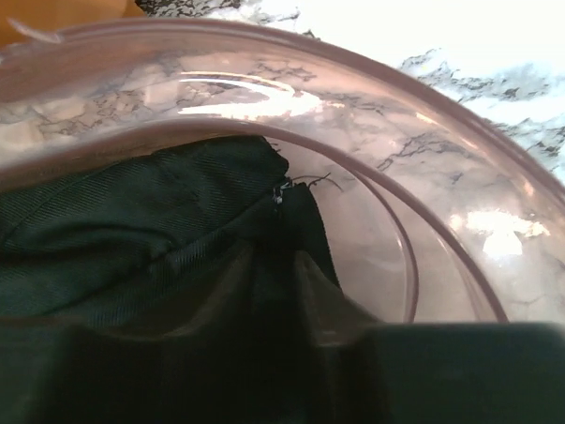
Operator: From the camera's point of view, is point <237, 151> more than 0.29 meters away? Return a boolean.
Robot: false
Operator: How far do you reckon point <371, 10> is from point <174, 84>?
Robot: Roughly 0.094 meters in a straight line.
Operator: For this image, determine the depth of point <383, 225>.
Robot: It's roughly 0.171 meters from the lens.
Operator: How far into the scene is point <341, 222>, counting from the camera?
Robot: Approximately 0.175 meters.
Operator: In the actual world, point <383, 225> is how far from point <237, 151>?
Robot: I'd say 0.080 meters.
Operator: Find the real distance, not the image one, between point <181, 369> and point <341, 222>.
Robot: It comes to 0.122 meters.
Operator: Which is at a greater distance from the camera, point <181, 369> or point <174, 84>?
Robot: The farther one is point <174, 84>.
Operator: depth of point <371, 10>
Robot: Approximately 0.148 meters.
